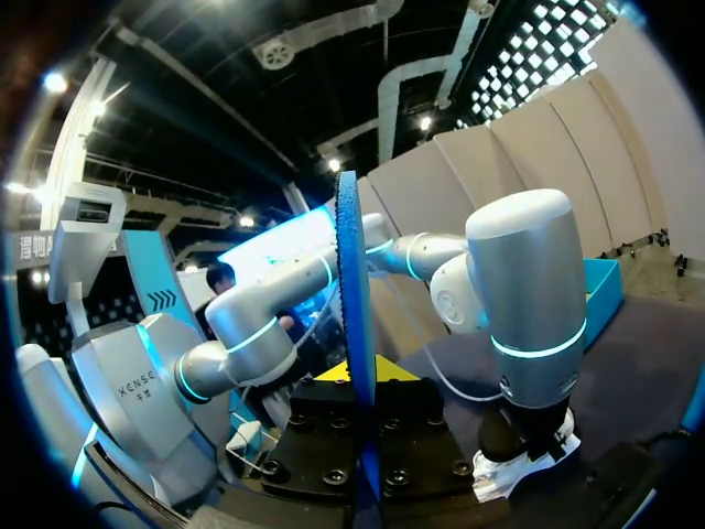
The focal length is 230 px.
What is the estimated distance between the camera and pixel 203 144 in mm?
2705

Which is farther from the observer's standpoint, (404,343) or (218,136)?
(218,136)

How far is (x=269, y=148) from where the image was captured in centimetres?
378.1

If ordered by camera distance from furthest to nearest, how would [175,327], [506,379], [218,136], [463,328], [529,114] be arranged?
1. [218,136]
2. [529,114]
3. [175,327]
4. [463,328]
5. [506,379]

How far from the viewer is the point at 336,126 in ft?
13.644

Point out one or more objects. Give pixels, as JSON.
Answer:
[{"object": "insole", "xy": [350, 332]}]

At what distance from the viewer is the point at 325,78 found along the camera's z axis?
110.33 inches

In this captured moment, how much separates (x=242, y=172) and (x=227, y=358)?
4.817 meters

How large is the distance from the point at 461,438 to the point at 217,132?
4415mm

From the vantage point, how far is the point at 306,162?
493.7 cm

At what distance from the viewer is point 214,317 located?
341 mm

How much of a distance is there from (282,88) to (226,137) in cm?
124.4

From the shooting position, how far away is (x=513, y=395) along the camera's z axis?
16.6 cm

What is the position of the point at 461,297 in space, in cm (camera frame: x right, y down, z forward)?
(9.3, 2.6, 22.1)

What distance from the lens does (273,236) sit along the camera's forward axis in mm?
1790

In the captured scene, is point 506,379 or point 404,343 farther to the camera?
point 404,343

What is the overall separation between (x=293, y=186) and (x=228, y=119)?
99.01 inches

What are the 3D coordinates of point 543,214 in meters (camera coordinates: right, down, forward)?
(0.110, -0.036, 0.113)
